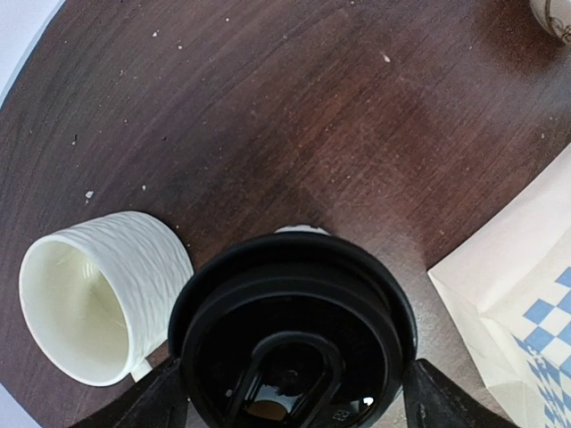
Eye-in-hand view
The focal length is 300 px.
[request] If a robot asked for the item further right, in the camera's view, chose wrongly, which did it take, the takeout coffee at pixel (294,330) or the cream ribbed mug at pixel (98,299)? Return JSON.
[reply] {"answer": "the cream ribbed mug"}
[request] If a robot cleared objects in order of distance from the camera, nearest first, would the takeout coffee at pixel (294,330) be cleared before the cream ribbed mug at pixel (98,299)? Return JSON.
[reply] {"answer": "yes"}
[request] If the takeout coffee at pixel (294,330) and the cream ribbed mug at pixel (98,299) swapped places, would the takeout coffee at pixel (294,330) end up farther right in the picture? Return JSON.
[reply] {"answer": "no"}
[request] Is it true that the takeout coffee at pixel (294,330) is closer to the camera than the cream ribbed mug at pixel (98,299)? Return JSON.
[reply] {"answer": "yes"}
